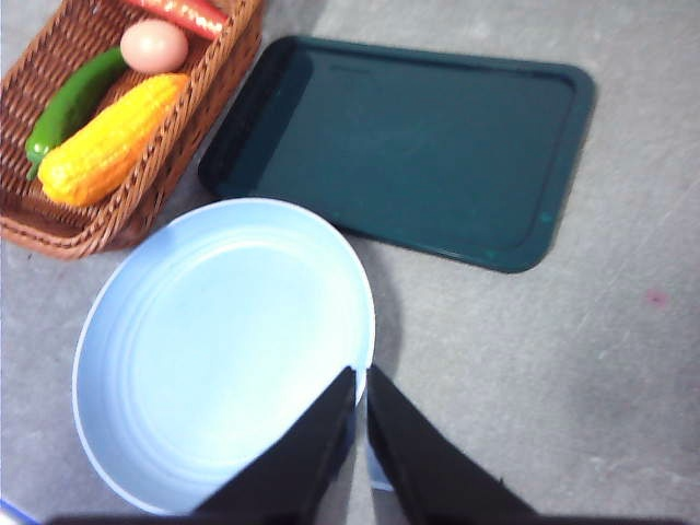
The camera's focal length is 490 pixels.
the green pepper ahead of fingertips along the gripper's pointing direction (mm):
334
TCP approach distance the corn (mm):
241
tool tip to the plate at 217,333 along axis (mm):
192
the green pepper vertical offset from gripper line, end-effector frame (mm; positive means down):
-40
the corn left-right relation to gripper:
left
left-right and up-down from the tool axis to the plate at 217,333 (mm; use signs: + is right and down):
(-97, 96)
